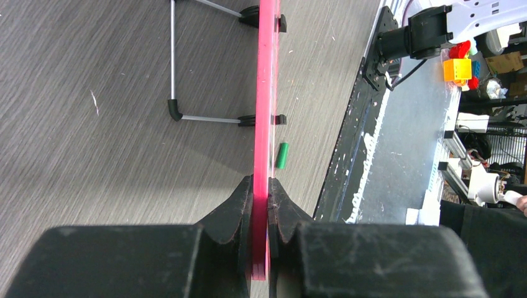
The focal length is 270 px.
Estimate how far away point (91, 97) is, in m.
0.268
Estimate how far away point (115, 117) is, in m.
0.281
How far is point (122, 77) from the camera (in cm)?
28.5
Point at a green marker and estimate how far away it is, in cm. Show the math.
Position in the image: (284, 146)
Endpoints: (279, 168), (285, 142)
Apparent size = √((285 - 279)² + (168 - 142)²) = 27 px
Physical size ≈ 4.1 cm
Depth = focal length × physical size / apparent size = 270 × 4.1 / 27 = 41.0 cm
